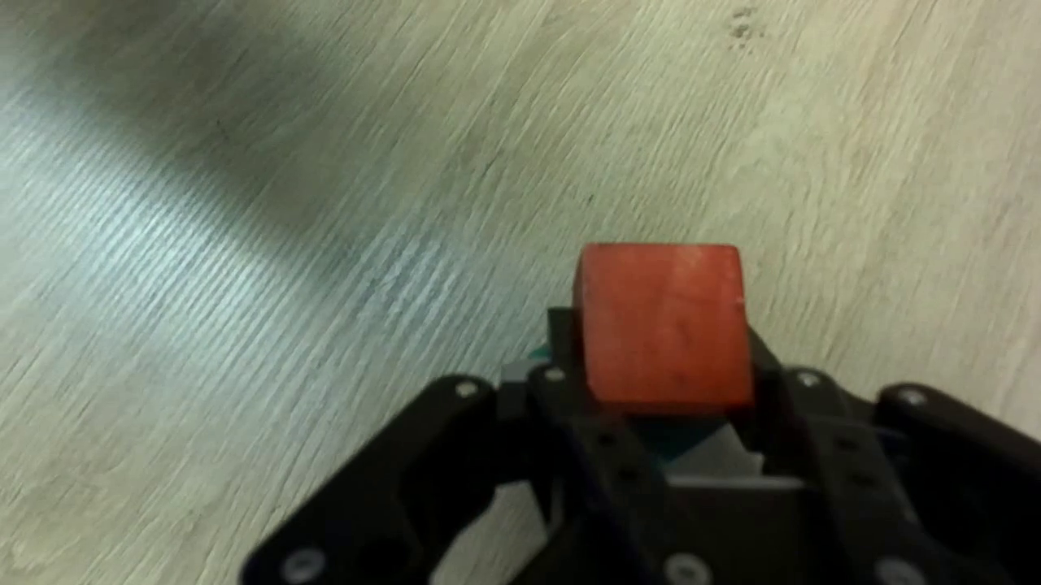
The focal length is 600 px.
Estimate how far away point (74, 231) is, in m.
0.251
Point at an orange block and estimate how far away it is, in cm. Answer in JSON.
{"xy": [659, 291], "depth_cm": 14.7}
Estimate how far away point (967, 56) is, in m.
0.288
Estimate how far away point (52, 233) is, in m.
0.250
